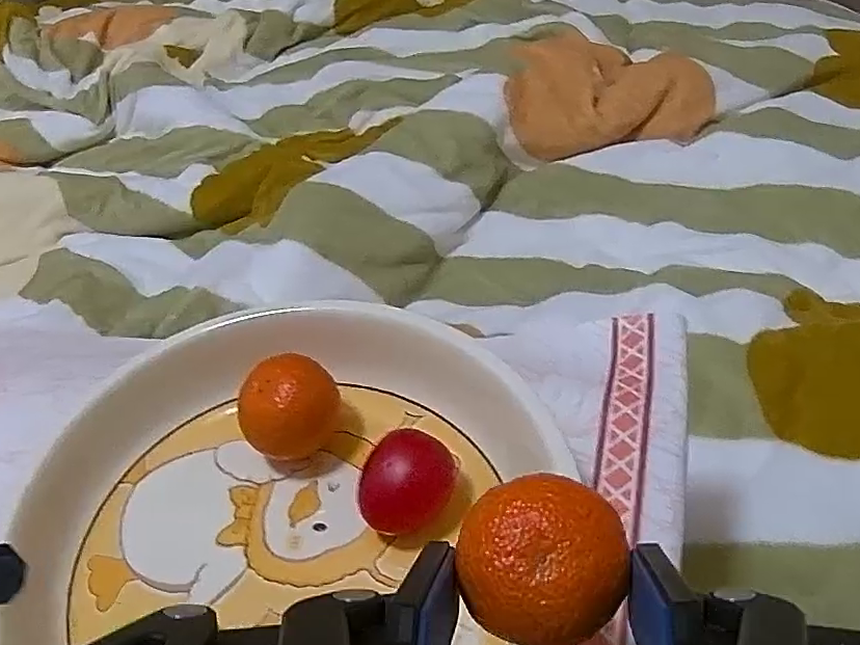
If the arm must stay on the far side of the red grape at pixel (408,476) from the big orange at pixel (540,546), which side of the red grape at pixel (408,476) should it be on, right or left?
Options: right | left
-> left
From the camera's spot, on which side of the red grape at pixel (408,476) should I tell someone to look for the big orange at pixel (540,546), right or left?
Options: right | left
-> right
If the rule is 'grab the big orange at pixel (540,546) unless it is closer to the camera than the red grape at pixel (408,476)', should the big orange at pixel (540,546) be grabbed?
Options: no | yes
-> no
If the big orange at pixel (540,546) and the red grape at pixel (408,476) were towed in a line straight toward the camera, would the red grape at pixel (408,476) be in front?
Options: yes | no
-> no
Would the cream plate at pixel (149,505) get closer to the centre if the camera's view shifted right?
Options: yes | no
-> no
